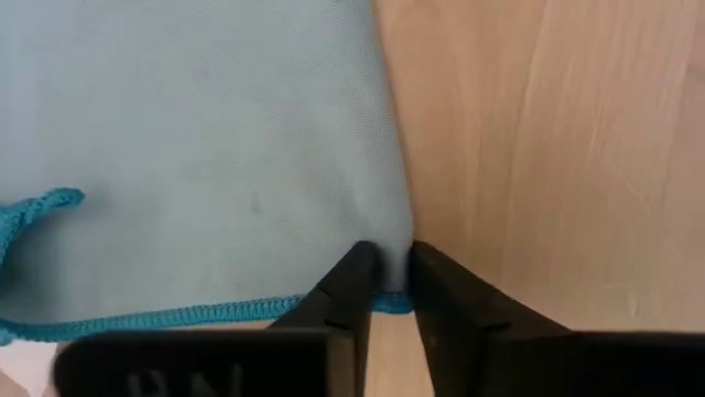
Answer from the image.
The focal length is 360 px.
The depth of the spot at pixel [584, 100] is 85 millimeters.
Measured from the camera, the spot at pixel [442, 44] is 90 millimeters away.
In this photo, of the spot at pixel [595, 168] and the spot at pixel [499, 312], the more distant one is the spot at pixel [595, 168].
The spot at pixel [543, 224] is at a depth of 92 millimeters.
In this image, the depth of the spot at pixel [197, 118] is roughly 112 millimeters.
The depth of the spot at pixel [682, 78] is 80 millimeters.
